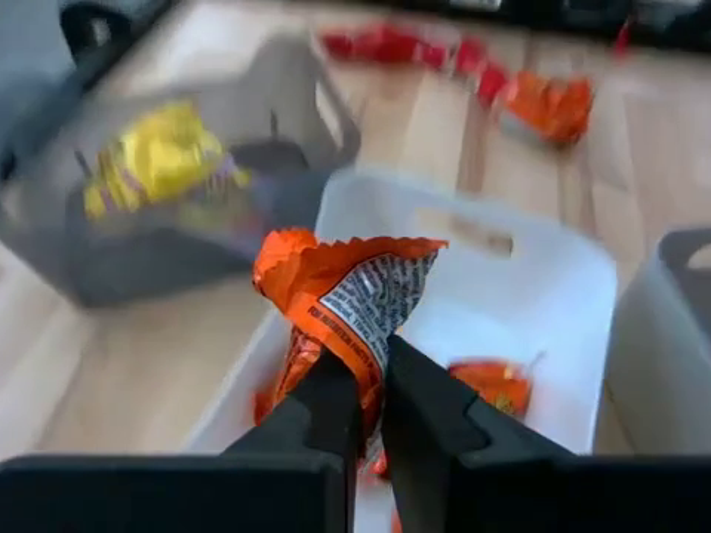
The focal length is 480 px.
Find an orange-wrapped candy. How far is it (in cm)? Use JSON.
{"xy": [548, 104], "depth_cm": 37.5}
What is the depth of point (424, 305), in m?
0.287
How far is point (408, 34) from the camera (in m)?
0.437
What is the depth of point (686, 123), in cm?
40.1
